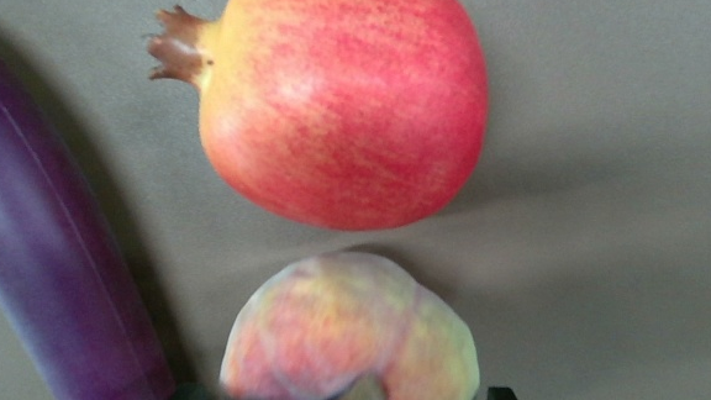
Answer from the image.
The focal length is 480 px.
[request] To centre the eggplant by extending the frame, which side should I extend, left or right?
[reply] left
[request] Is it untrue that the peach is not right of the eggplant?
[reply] yes
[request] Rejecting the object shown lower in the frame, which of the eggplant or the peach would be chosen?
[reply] the eggplant
